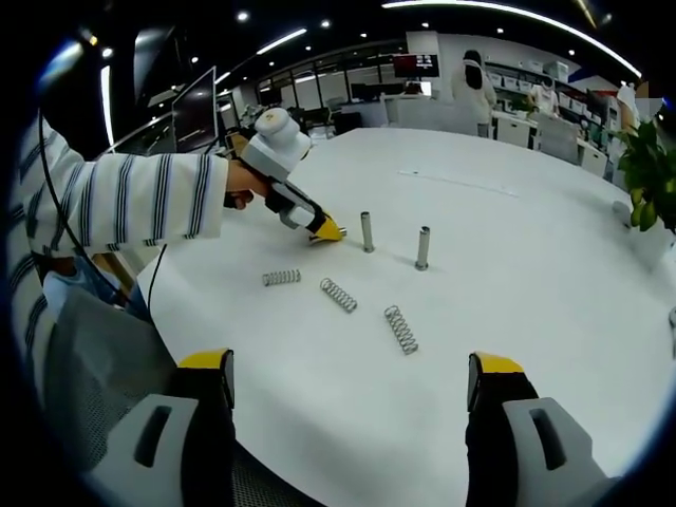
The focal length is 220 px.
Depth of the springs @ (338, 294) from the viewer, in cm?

It's about 25.5cm away.

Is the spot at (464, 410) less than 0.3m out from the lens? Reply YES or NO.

YES

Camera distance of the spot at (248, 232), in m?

It's roughly 0.405m from the lens.

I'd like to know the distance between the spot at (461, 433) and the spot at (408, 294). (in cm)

~16.2cm

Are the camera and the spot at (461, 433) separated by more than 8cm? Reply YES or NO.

YES

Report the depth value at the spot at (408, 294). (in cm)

It's about 24.6cm away.

